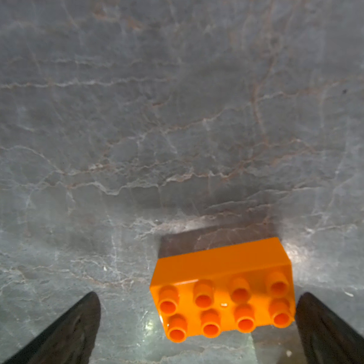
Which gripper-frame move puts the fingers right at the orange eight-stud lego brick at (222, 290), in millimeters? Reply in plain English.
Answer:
To get to the orange eight-stud lego brick at (222, 290): 10 mm right, 9 mm up and 2 mm back.
